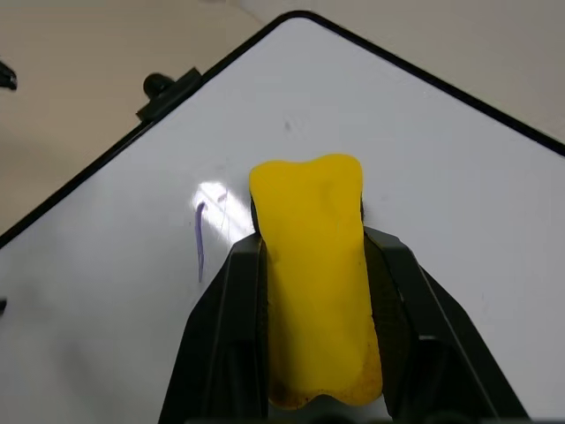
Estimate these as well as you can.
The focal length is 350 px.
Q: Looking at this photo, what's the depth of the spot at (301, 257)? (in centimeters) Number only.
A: 9.3
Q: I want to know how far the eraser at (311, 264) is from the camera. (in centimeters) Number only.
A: 9.3
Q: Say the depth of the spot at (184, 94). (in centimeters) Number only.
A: 14.6
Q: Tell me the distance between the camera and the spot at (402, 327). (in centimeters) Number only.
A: 6.6
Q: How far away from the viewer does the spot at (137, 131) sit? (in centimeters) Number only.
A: 14.3
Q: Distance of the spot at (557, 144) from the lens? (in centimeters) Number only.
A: 12.5
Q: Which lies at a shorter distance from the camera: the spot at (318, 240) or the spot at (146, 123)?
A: spot at (318, 240)
